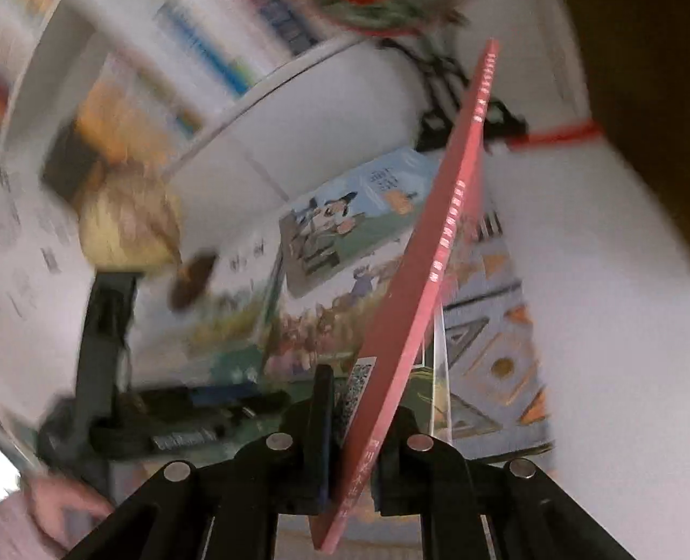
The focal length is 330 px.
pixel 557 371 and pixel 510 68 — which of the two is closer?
pixel 557 371

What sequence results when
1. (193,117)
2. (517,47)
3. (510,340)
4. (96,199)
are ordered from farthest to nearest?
1. (193,117)
2. (96,199)
3. (517,47)
4. (510,340)

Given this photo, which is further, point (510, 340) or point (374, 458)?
point (510, 340)

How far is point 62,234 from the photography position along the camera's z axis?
1.41 meters

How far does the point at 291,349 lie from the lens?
1.057 feet

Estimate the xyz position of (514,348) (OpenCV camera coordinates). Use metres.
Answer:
(0.127, 0.051, 0.224)

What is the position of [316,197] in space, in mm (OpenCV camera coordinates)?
(-41, -120, 471)

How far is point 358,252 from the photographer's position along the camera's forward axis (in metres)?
0.35

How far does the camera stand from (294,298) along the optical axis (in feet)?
1.18

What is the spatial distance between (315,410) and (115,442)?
0.13 meters

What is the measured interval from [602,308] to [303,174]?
45.1 cm

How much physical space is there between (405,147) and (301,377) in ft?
1.15

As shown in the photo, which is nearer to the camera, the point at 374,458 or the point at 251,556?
the point at 251,556

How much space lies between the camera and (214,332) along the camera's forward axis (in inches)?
17.73

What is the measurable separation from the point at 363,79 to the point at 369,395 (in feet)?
1.37

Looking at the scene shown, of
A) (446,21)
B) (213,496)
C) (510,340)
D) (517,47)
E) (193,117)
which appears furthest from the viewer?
(193,117)

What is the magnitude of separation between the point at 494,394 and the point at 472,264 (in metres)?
0.12

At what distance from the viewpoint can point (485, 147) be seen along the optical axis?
1.183 ft

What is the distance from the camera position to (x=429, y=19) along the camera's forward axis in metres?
0.26

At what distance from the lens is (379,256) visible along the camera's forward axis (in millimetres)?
331

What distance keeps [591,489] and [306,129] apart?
0.52 m

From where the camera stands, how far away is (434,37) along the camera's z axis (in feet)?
0.92

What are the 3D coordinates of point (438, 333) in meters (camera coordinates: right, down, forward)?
(0.077, 0.044, 0.265)
